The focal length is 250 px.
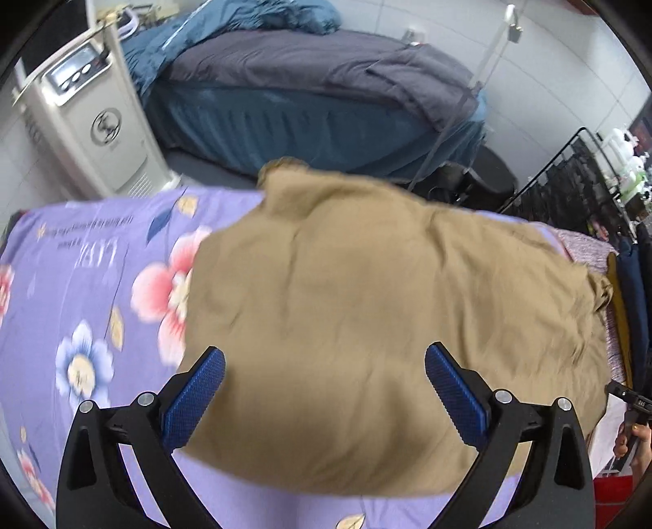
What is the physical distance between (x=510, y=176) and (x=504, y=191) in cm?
14.3

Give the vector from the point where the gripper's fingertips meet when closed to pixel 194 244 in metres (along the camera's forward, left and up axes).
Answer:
(0.146, 0.159, 0.070)

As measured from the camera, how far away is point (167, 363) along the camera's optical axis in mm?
221

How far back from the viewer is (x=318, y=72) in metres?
0.51

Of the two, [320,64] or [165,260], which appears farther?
[320,64]

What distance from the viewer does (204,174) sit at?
1092 millimetres

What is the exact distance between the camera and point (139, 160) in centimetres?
74.0

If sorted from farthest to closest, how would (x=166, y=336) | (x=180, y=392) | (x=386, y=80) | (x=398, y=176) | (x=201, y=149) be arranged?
1. (x=201, y=149)
2. (x=398, y=176)
3. (x=386, y=80)
4. (x=166, y=336)
5. (x=180, y=392)

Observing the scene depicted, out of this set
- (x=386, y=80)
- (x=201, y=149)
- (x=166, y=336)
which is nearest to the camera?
(x=166, y=336)

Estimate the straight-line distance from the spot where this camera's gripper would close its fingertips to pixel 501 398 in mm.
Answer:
92

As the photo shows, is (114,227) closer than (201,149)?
Yes

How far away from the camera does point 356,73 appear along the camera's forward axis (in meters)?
0.48

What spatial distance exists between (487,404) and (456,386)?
0.02 metres

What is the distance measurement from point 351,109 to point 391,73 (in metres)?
0.16

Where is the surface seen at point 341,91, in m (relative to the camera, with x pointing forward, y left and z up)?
(0.525, -0.043, 0.473)

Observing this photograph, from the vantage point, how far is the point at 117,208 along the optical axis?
0.28 meters

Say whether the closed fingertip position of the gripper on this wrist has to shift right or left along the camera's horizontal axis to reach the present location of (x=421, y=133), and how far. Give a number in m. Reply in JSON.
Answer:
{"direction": "right", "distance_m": 0.256}

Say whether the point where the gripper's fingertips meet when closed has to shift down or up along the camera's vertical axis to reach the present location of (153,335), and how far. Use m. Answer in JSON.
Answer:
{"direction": "down", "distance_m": 0.035}

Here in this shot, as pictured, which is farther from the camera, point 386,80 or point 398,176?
point 398,176

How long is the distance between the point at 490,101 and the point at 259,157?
3.658 ft

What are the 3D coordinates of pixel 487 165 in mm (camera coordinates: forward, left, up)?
(813, -674, 452)

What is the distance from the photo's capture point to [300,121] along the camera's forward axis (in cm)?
69.0

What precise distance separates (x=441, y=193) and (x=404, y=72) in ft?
2.51

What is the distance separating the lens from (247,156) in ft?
3.15

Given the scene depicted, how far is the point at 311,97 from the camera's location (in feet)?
1.93

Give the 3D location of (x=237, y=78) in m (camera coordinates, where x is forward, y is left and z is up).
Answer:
(0.616, 0.295, 0.657)

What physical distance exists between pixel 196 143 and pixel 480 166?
1303mm
